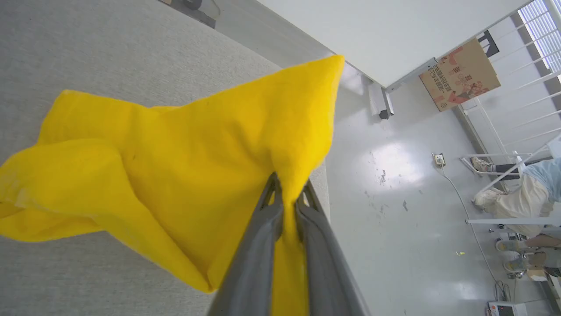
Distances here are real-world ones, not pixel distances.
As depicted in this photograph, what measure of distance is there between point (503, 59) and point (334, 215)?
2.755m

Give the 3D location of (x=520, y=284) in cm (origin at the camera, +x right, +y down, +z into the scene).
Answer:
(229.7, 122.0, 193.3)

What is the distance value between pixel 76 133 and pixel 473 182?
112.76 inches

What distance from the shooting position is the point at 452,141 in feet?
7.018

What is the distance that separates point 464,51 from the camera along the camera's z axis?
1833 millimetres

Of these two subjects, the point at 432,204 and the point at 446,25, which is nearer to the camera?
the point at 446,25

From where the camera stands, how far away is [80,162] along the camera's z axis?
0.123 meters

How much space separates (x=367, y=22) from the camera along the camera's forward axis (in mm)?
937

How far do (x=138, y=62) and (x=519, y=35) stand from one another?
3275 millimetres

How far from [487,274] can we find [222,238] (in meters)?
2.409

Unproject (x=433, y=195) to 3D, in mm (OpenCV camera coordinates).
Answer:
(1085, 268, 1525)

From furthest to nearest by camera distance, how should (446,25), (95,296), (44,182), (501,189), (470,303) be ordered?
(501,189)
(470,303)
(446,25)
(95,296)
(44,182)

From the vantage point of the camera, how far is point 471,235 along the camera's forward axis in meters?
1.677

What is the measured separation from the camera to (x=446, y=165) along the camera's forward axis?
1.842 meters

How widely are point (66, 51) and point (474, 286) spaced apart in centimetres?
223.8

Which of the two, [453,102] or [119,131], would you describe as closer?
[119,131]

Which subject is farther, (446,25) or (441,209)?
(441,209)

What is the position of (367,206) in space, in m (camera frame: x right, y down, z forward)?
(0.433, 0.246, 1.086)

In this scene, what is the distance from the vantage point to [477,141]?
8.508ft

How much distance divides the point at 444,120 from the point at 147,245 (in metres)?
2.802

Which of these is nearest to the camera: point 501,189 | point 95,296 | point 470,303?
point 95,296

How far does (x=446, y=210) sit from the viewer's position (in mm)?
1563

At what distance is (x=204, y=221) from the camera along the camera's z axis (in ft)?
0.413
